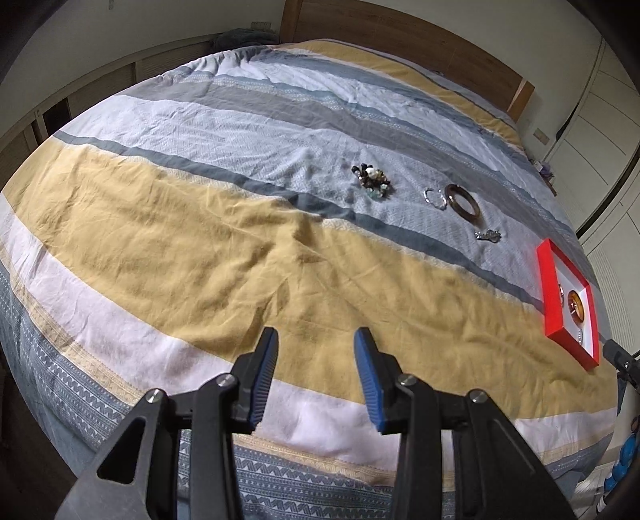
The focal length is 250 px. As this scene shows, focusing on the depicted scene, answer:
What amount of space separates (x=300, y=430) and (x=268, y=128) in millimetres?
392

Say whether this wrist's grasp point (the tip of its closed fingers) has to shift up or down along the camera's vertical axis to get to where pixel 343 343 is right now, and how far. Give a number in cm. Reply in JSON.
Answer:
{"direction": "down", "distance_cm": 2.1}

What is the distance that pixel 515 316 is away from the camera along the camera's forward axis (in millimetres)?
239

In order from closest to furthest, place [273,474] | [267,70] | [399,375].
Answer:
[399,375], [273,474], [267,70]

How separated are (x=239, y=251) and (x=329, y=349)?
0.11m

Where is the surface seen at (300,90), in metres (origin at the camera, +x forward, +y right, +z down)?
(0.496, -0.040, -0.447)

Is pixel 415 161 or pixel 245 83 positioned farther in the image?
pixel 245 83

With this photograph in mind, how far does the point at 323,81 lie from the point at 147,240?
2.293 ft

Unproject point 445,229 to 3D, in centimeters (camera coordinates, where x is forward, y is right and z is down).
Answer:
(28.6, 16.7, -5.2)

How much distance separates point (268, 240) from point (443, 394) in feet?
0.62

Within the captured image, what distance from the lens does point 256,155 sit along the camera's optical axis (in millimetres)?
293

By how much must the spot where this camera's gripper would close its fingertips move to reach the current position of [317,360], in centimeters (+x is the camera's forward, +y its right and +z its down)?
(4.2, 0.1, 3.2)

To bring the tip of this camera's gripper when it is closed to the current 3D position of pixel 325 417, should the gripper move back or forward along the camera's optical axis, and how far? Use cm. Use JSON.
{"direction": "forward", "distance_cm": 2.1}

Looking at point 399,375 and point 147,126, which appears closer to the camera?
point 399,375

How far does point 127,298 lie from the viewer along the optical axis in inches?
6.38

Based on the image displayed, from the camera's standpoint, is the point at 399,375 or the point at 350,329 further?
the point at 350,329

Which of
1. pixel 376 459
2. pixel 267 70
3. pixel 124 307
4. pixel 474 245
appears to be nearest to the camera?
pixel 376 459

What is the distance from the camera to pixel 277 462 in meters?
0.12

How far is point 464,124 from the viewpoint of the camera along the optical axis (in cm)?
73.9

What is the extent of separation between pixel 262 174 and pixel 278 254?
0.389ft

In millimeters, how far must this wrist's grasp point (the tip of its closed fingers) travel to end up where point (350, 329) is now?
62

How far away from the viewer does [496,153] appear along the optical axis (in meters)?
0.65

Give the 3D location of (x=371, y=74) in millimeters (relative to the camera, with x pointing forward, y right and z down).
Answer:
(858, 257, -911)

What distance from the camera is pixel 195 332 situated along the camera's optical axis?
0.17m

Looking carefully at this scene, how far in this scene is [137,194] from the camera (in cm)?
21.5

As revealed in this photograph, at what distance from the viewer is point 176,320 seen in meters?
0.17

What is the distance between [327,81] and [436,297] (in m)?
0.72
